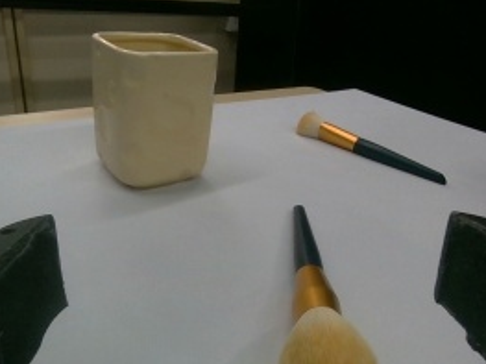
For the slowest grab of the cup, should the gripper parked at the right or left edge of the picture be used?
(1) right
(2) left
1
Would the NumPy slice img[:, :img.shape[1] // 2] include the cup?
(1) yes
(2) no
1
